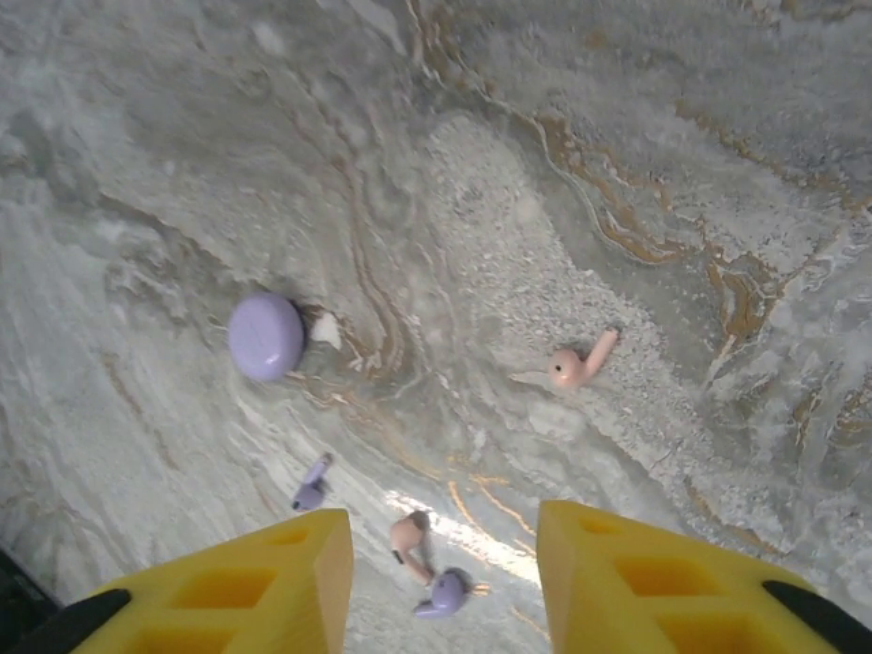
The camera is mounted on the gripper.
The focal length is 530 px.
1. A puck slides from the purple disc horizontally toward the left border of the image. Will it go over the image's central vertical line?
no
2. To find the lilac earbud near (450, 589) in the image after spotting the purple disc, should I look left or right?
right
